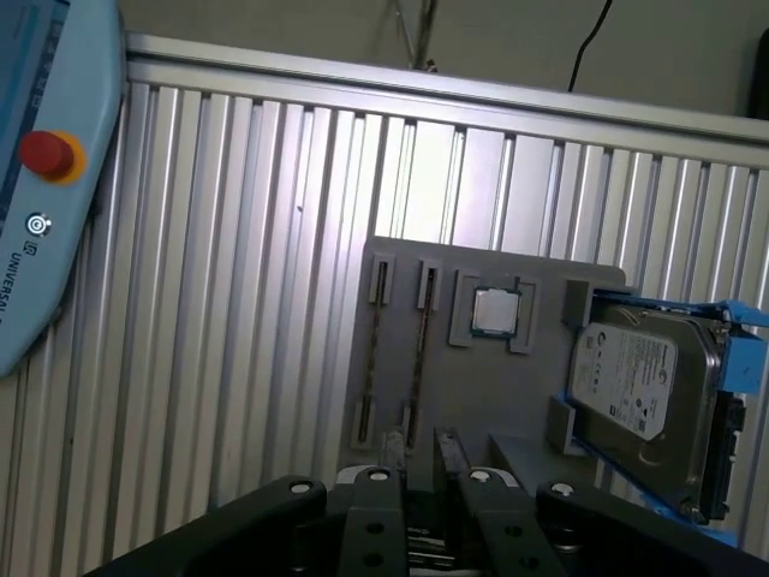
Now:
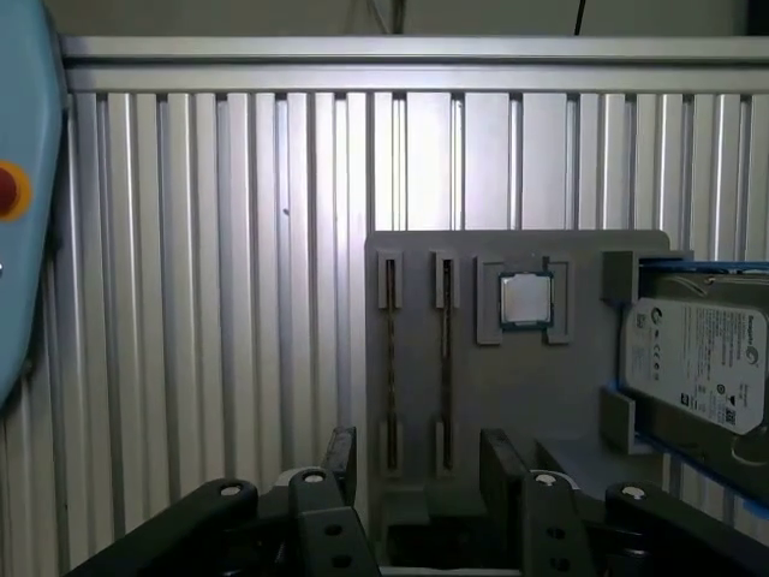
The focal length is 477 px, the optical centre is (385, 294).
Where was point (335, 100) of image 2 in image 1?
[355, 118]
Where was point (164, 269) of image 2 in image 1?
[187, 244]
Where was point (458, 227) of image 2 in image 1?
[446, 242]
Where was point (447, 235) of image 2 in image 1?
[436, 247]
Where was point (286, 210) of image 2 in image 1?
[300, 208]
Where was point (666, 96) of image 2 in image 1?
[638, 154]
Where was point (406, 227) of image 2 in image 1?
[401, 236]
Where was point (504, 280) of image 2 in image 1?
[478, 292]
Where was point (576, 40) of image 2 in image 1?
[567, 96]
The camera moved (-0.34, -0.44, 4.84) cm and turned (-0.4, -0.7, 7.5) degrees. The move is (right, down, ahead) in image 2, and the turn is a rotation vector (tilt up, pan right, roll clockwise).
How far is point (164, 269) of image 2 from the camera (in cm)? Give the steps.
In image 1: (187, 244)
Lens distortion: small
With the camera's turn undone = (187, 244) rotated by (0.4, 0.7, -7.5) degrees = (189, 267)
Shift in x = 189 - 164 = 25 px
Pixels from centre = 189 - 385 = -196 px
Depth = (focal length * move right - pixels from centre * move ahead) / shift = (477 * (-0.34) - (-196) * 4.84) / 25 = (-162.18 - (-948.64)) / 25 = 786.46 / 25 = 31.5 cm
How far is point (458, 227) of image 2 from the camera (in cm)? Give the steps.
In image 1: (446, 242)
Lens distortion: small
With the camera's turn undone = (446, 242) rotated by (0.4, 0.7, -7.5) degrees = (444, 231)
Shift in x = 444 - 458 = -14 px
Pixels from centre = 444 - 385 = 59 px
Depth = (focal length * move right - pixels from centre * move ahead) / shift = (477 * (-0.34) - 59 * 4.84) / (-14) = (-162.18 - 285.56) / (-14) = -447.74 / (-14) = 32.0 cm
